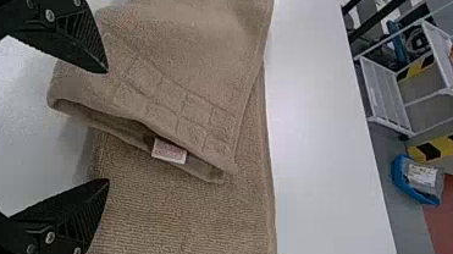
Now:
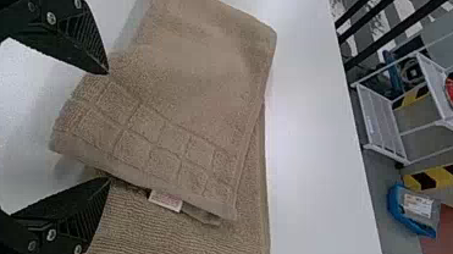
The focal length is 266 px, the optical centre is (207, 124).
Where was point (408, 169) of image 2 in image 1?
[413, 140]
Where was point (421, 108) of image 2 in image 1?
[426, 77]
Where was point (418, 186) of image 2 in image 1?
[423, 156]
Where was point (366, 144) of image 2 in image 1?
[370, 117]
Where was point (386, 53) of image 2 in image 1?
[390, 23]
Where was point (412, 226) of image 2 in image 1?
[415, 195]
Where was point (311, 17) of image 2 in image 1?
out of view
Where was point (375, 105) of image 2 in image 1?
[379, 78]
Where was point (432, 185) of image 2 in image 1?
[437, 154]
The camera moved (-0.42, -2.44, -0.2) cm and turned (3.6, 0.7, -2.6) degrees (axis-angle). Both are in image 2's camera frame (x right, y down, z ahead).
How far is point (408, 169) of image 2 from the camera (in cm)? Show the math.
In image 1: (413, 140)
Lens distortion: small
Corrected for the turn = (413, 140) rotated by (-3.6, -0.7, 2.6) degrees = (408, 166)
Parallax in y = 166 - 169 = -3 px, too small to triangulate
Depth by eye ≈ 182.7 cm
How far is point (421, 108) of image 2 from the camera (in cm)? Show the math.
In image 1: (426, 77)
Lens distortion: small
Corrected for the turn = (426, 77) rotated by (-3.6, -0.7, 2.6) degrees = (420, 104)
Parallax in y = 104 - 108 = -4 px, too small to triangulate
Depth by eye ≈ 189.1 cm
